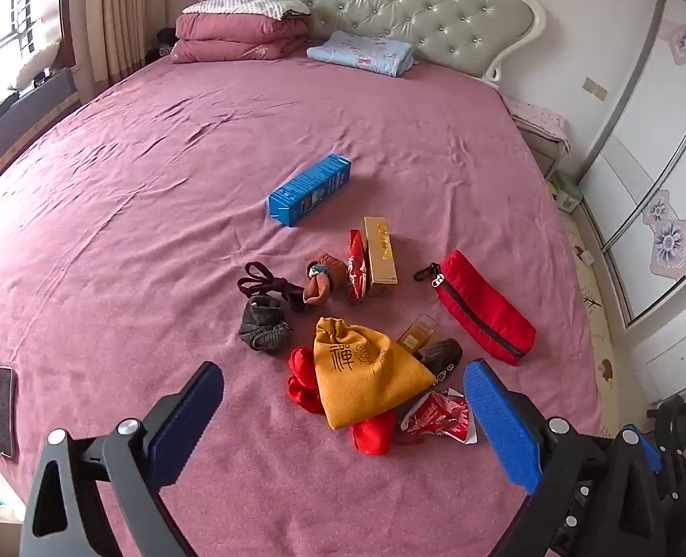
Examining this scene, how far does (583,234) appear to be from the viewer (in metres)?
1.497

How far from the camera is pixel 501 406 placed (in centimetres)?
8.1

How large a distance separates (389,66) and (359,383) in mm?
1320

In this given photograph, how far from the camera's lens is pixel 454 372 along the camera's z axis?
1.216ft

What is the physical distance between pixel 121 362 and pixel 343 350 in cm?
30.1

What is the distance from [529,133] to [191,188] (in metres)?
1.656

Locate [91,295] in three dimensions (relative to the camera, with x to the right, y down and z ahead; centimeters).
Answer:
(-40.3, 2.6, 35.4)

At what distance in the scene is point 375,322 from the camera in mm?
405

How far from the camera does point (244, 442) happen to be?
290 mm

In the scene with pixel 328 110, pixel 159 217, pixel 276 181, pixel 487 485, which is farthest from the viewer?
pixel 328 110

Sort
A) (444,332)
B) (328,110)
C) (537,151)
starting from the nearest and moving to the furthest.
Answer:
(444,332)
(328,110)
(537,151)

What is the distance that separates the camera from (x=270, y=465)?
280mm

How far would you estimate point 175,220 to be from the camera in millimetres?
465

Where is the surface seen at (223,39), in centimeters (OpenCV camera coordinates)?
(-57.4, -115.1, 101.2)

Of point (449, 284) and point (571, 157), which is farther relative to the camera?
point (571, 157)

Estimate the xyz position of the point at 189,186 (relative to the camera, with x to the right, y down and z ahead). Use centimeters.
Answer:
(-30.4, -18.2, 51.8)

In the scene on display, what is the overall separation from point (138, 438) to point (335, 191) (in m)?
0.532

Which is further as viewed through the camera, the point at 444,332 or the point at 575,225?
the point at 575,225

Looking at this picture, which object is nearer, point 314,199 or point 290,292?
point 290,292

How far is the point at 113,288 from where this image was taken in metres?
0.368

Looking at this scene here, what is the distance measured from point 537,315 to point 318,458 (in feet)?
1.394

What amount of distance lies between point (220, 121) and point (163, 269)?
507mm

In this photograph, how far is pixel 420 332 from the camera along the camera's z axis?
0.373m
